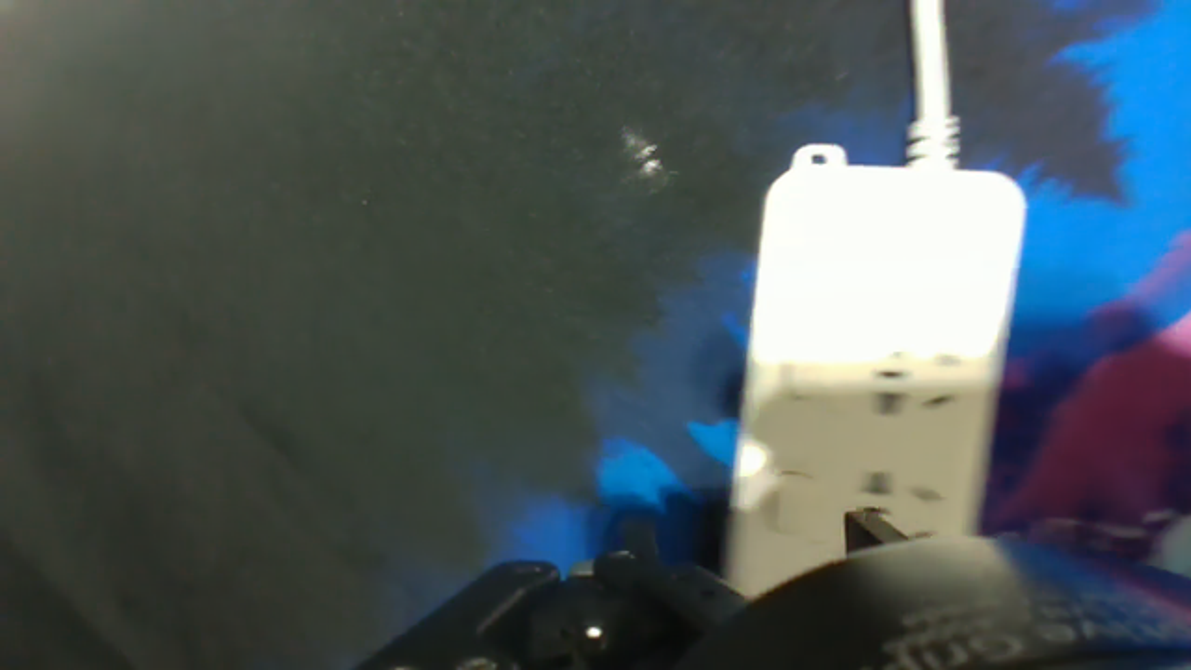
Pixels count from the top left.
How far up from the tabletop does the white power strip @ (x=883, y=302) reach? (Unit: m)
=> 0.017 metres
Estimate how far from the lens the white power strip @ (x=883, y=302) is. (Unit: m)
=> 0.266 metres
